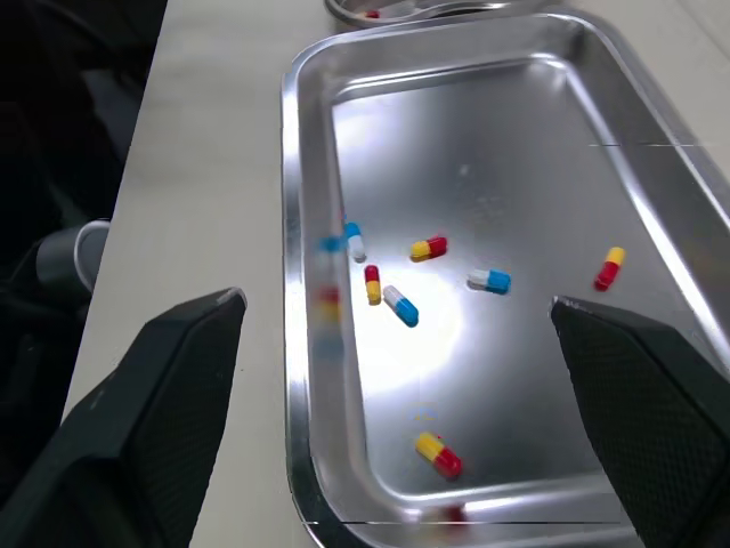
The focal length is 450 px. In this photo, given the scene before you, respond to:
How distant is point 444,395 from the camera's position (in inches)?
7.72

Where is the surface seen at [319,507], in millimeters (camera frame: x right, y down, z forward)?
(-15, 81, 156)

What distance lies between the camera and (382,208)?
251mm

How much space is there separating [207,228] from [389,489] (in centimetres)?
17.2

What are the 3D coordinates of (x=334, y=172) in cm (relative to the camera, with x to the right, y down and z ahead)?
(-1.6, -6.1, 26.2)

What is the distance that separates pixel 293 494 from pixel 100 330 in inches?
5.68

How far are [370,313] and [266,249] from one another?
72mm

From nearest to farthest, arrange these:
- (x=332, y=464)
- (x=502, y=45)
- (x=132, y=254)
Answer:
(x=332, y=464), (x=132, y=254), (x=502, y=45)

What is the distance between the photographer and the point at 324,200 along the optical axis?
0.806 ft

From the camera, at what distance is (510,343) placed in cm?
20.5

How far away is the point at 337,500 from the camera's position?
0.161 metres

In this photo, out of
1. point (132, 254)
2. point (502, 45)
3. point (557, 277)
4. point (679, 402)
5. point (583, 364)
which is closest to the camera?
point (679, 402)

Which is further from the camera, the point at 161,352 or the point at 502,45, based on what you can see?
the point at 502,45

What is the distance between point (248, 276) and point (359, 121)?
128mm

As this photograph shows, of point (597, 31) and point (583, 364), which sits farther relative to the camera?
point (597, 31)

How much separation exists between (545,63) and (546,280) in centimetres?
17.3

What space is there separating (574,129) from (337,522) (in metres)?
0.252

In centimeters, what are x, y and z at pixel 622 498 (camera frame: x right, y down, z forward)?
(4.6, 3.9, 7.6)

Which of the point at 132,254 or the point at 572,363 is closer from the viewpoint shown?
the point at 572,363

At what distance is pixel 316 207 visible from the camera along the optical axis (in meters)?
0.238

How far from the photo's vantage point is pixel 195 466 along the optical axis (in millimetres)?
72

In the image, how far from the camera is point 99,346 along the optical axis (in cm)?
22.8

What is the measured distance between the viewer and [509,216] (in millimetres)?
241
